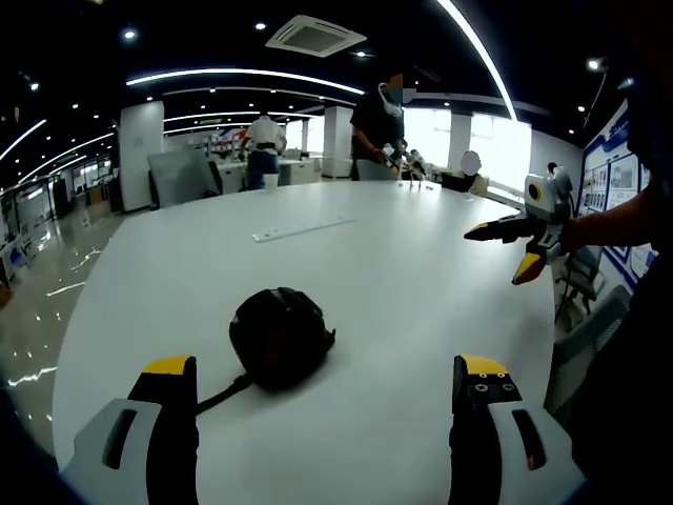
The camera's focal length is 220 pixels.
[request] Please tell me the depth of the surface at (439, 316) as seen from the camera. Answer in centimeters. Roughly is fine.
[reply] 29
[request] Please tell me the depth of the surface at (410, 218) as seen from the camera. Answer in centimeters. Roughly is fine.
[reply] 73
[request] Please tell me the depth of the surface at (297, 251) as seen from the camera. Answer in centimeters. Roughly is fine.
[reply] 45
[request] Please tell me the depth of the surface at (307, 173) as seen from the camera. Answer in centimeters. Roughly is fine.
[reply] 380
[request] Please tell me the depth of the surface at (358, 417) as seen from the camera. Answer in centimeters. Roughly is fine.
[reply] 16
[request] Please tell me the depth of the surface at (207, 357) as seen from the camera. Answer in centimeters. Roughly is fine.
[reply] 21
